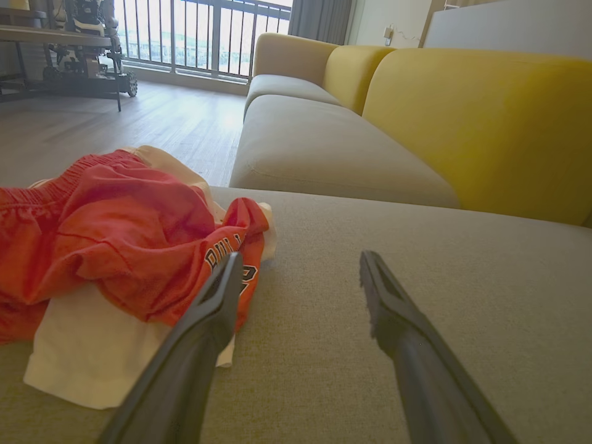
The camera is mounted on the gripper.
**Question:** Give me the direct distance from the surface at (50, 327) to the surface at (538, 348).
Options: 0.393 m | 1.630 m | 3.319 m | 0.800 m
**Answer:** 0.393 m

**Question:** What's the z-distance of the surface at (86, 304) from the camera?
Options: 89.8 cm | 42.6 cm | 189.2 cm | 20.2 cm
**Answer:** 20.2 cm

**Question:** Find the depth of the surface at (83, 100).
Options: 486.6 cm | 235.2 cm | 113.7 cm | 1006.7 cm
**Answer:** 235.2 cm

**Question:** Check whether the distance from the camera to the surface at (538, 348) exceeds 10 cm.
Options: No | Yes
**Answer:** Yes

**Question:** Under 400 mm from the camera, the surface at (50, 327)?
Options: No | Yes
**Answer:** Yes

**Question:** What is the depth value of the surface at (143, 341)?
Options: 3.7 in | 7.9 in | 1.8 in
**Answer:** 7.9 in

